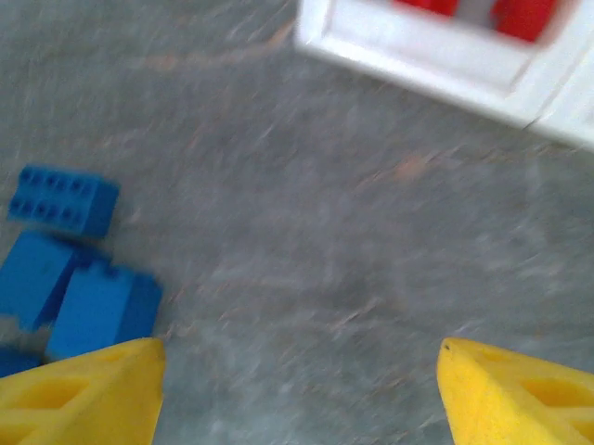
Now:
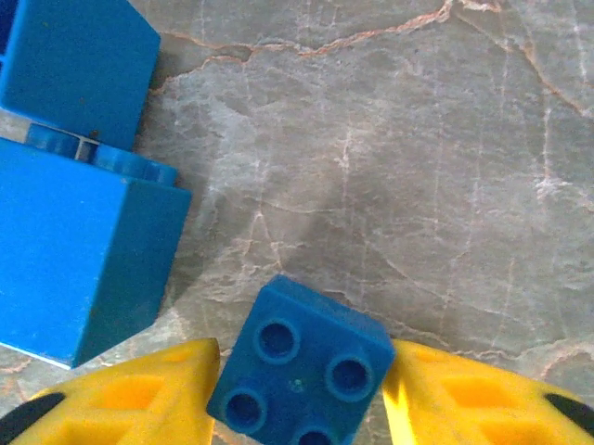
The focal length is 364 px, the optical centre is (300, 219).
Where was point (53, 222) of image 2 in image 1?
out of view
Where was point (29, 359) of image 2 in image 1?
out of view
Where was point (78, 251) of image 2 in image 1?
out of view
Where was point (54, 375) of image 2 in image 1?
out of view
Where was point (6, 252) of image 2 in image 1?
out of view
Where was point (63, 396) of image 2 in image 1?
on the gripper
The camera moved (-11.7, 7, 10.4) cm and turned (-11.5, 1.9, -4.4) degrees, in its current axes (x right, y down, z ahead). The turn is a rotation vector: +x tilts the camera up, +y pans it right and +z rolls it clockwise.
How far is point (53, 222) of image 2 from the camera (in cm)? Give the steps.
Match in image 1: out of view, so can't triangulate
Estimated depth ≈ 6.9 cm
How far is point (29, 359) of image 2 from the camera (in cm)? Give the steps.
Match in image 1: out of view, so can't triangulate
Estimated depth ≈ 10.3 cm
